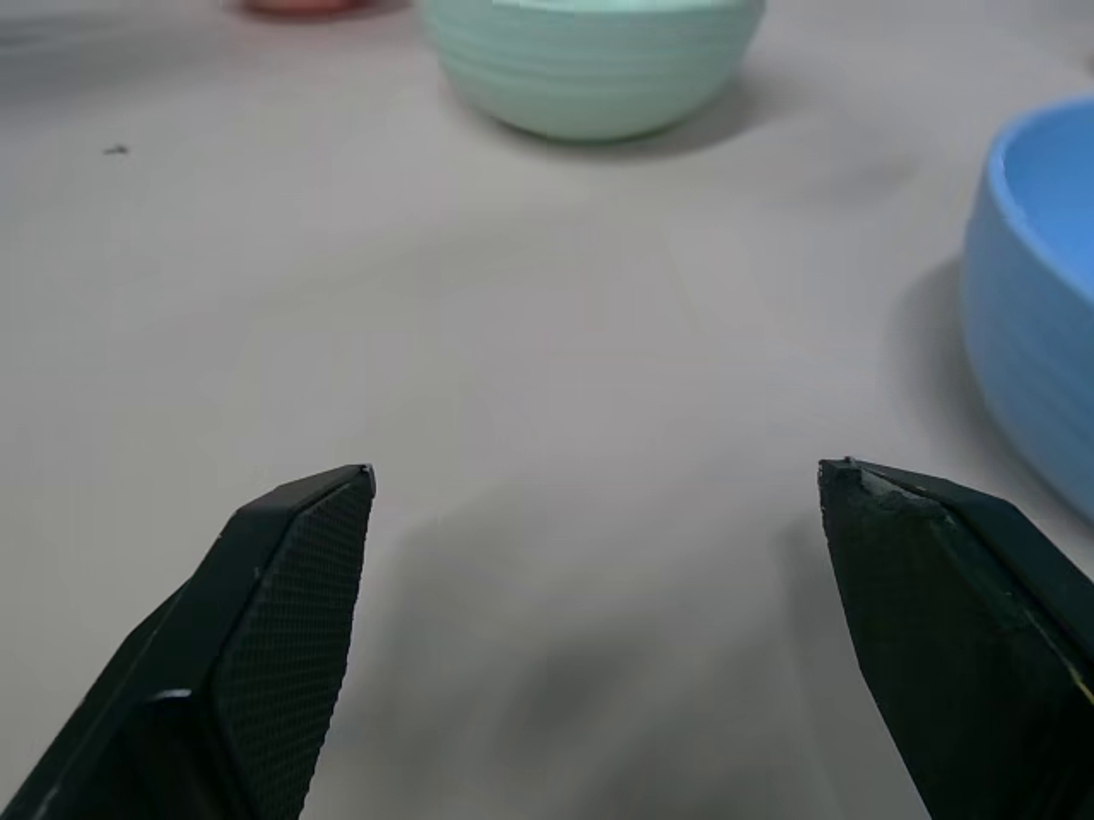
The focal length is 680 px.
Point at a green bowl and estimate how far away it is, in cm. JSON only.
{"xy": [594, 58], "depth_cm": 19.8}
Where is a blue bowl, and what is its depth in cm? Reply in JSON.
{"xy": [1038, 296], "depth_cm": 11.4}
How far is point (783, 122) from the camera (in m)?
0.26
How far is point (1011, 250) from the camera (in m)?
0.12
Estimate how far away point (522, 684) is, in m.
0.11
